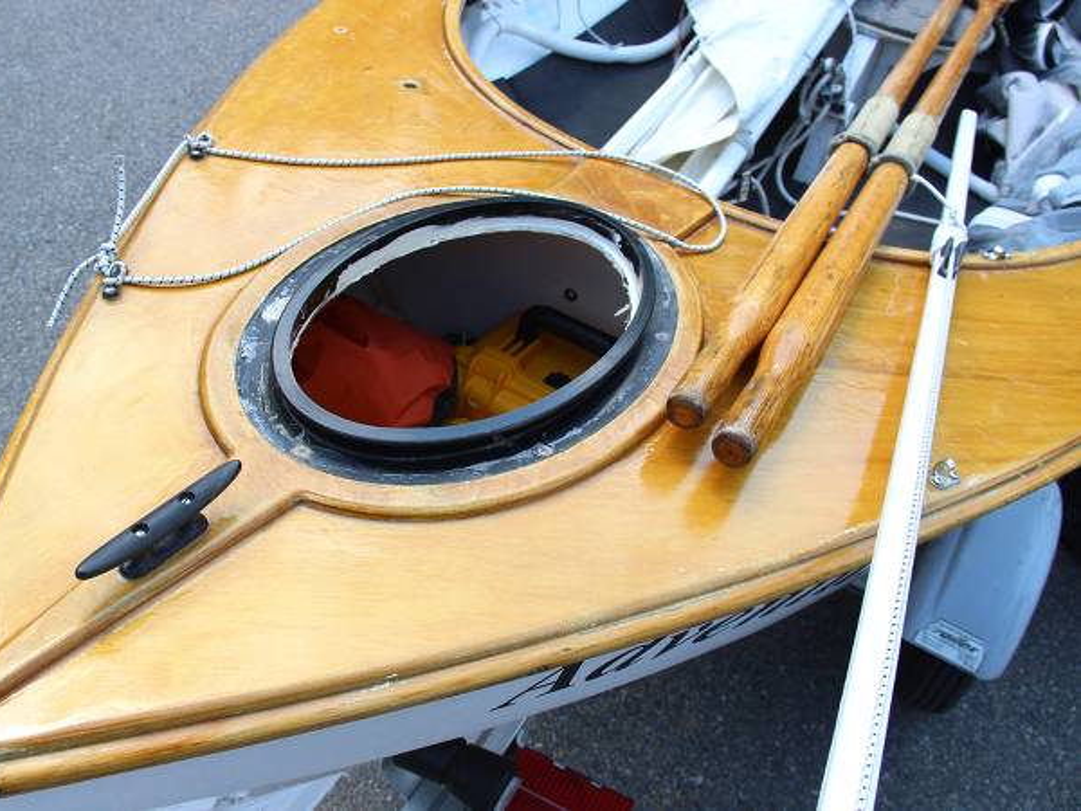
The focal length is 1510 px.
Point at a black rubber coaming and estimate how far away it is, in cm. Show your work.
Location: (436, 440)
Edge pixels: (238, 393), (674, 332)
Apparent size = √((674 − 238)² + (393 − 332)²) = 440 px
Physical size ≈ 29.5 cm
Distance = focal length × physical size ÷ apparent size = 1510 × 29.5 ÷ 440 = 101.2 cm
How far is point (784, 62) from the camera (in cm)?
137.4
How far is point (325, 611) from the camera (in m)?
0.910
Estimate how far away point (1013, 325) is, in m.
1.113
